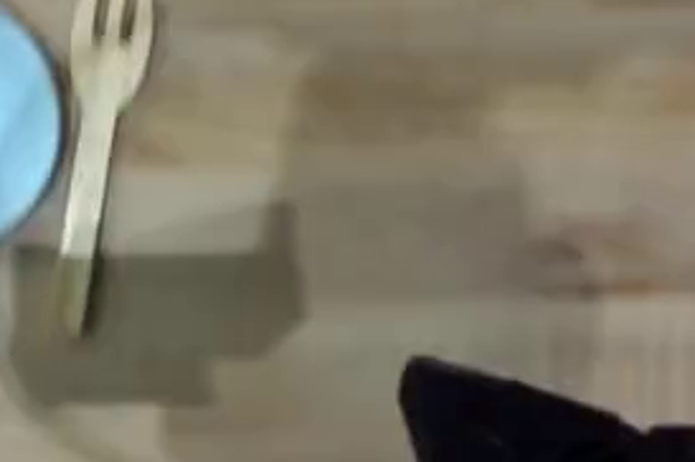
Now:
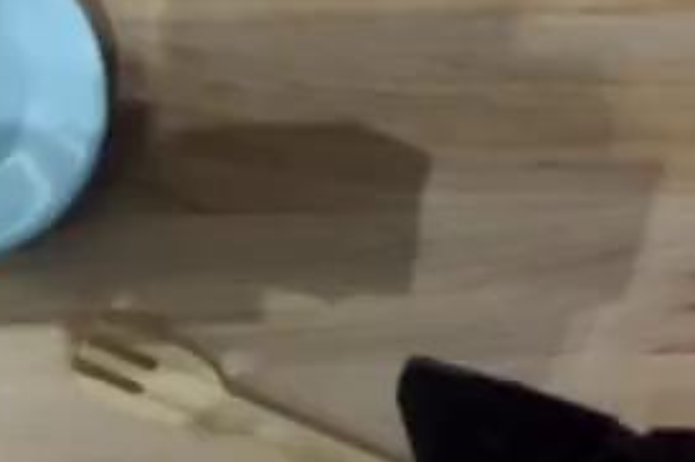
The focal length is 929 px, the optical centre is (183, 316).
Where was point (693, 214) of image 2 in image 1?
[541, 170]
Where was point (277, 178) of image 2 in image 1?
[227, 138]
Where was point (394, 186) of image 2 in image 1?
[312, 144]
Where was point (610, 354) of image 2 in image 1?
[504, 295]
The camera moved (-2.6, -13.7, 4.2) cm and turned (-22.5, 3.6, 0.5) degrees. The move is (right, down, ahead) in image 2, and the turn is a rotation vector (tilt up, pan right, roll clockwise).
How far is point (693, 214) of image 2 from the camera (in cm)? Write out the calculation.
In image 1: (541, 170)
Lens distortion: small
Without the rotation = (541, 170) rotated by (22.5, -3.6, -0.5) degrees = (521, -246)
Disparity in y = -246 - 214 = -460 px
Pixels from centre = -246 - 316 = -562 px
Depth = (focal length × move down - pixels from centre × move ahead) / disparity = (929 × (-13.7) - (-562) × 4.2) / (-460) = (-12727.3 - (-2360.4)) / (-460) = -10366.9 / (-460) = 22.5 cm
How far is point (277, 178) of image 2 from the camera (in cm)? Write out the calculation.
In image 1: (227, 138)
Lens distortion: small
Without the rotation = (227, 138) rotated by (22.5, -3.6, -0.5) degrees = (167, -295)
Disparity in y = -295 - 178 = -473 px
Pixels from centre = -295 - 316 = -611 px
Depth = (focal length × move down - pixels from centre × move ahead) / disparity = (929 × (-13.7) - (-611) × 4.2) / (-473) = (-12727.3 - (-2566.2)) / (-473) = -10161.1 / (-473) = 21.5 cm
